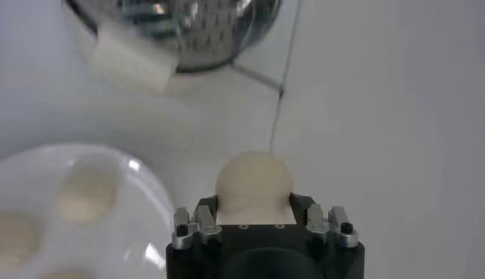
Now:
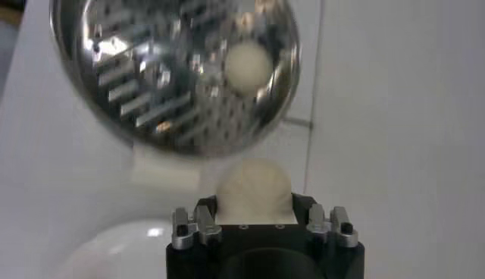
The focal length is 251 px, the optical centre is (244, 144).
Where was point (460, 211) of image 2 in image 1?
[403, 201]
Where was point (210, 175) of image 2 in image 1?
[175, 118]
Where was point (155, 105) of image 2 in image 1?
[130, 3]
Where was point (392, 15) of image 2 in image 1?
[362, 14]
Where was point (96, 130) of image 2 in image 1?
[53, 40]
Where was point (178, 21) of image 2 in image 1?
out of view
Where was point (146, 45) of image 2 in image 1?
out of view
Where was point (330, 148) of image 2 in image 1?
[297, 119]
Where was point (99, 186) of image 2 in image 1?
[47, 101]
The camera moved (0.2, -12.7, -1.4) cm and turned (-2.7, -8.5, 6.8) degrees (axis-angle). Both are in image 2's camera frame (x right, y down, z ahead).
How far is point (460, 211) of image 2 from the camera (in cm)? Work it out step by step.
In image 1: (403, 201)
Lens distortion: small
Without the rotation = (403, 201) rotated by (2.7, 8.5, -6.8) degrees = (465, 171)
Shift in y = 171 - 211 = -40 px
Pixels from centre = 171 - 144 = 27 px
Depth = (focal length · move down - pixels from centre · move ahead) / shift = (251 · (-12.7) - 27 · (-1.4)) / (-40) = (-3187.7 - (-37.8)) / (-40) = -3149.9 / (-40) = 78.7 cm
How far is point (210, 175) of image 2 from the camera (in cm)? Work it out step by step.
In image 1: (175, 118)
Lens distortion: small
Without the rotation = (175, 118) rotated by (2.7, 8.5, -6.8) degrees = (210, 113)
Shift in y = 113 - 175 = -62 px
Pixels from centre = 113 - 144 = -31 px
Depth = (focal length · move down - pixels from centre · move ahead) / shift = (251 · (-12.7) - (-31) · (-1.4)) / (-62) = (-3187.7 - 43.4) / (-62) = -3231.1 / (-62) = 52.1 cm
